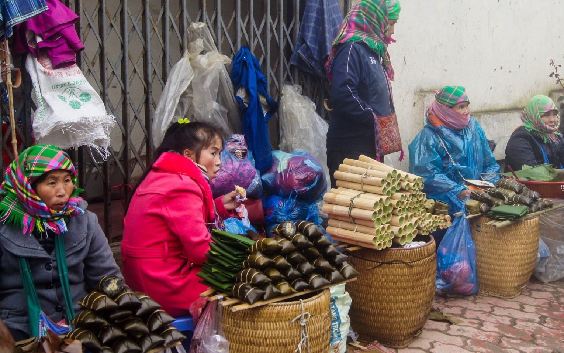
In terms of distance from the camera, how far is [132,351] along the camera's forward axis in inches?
88.5

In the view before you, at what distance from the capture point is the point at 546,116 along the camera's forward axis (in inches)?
221

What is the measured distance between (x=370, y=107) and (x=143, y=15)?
5.93 ft

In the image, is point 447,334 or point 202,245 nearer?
point 202,245

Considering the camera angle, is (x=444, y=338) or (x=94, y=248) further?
(x=444, y=338)

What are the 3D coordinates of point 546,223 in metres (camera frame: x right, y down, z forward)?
(2.39, 0.43, 5.11)

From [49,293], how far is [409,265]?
2.09 m

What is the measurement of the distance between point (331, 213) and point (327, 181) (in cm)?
84

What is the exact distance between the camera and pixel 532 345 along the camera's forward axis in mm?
3783

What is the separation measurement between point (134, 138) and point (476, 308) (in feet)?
16.5

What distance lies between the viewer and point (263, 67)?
190 inches

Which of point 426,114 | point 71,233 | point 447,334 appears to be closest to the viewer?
point 71,233

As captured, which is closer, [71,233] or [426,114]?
[71,233]

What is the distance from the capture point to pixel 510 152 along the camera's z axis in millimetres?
5680

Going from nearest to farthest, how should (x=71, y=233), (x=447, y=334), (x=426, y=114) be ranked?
1. (x=71, y=233)
2. (x=447, y=334)
3. (x=426, y=114)

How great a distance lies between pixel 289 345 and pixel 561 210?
3.44m

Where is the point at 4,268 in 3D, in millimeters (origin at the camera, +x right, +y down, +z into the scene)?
(-1214, 402, 2488)

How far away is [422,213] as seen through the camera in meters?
3.80

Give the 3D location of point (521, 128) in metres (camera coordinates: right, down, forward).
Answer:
(2.44, -0.48, 5.75)

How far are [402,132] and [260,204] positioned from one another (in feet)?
7.55

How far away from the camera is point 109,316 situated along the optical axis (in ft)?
7.63

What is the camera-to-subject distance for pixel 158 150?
130 inches

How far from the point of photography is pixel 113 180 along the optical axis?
293 inches
